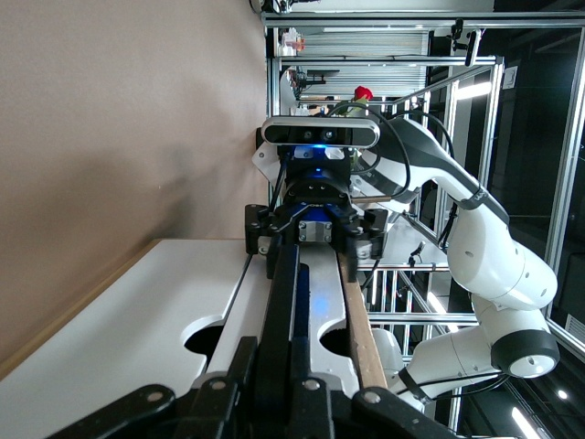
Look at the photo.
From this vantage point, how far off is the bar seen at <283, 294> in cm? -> Depth: 19.0 cm.
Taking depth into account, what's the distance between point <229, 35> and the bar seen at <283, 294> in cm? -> About 72.7 cm apart.
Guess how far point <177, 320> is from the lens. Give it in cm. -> Maybe 23.9 cm.
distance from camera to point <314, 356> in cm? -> Approximately 19.7 cm.
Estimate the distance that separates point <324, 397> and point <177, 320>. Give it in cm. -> Looks like 15.7 cm.
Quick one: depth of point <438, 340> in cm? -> 77.2 cm or so.
